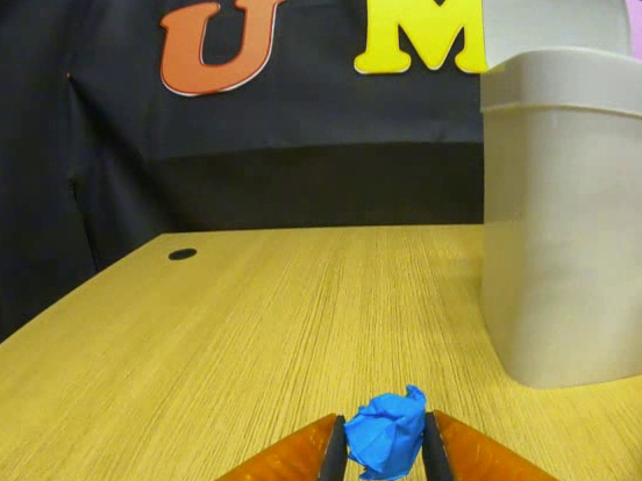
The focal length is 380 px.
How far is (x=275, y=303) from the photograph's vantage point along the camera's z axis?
43.2 cm

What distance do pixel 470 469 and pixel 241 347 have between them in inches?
11.58

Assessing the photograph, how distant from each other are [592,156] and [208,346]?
370 millimetres

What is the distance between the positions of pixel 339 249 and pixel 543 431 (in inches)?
16.99

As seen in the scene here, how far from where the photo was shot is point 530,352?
22.9 cm

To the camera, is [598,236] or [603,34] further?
[603,34]

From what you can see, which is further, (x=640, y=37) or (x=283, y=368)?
(x=640, y=37)

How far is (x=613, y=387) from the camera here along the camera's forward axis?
8.51 inches

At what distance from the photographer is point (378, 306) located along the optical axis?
408 mm

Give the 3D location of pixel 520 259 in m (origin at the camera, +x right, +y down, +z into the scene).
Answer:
(0.132, 0.013, 0.223)

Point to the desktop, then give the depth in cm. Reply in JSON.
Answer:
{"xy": [207, 340], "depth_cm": 36.3}

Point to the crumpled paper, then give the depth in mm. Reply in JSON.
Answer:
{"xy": [386, 432], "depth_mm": 120}

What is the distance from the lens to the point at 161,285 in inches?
19.93

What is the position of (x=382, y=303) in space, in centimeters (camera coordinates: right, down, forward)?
(6.9, 8.2, 41.3)

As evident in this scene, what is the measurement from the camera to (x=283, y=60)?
63.9cm

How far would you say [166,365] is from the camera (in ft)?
1.058

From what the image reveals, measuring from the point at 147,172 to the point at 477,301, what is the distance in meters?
0.672

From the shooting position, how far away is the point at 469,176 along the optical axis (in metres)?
0.623

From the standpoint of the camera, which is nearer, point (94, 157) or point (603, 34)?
point (603, 34)
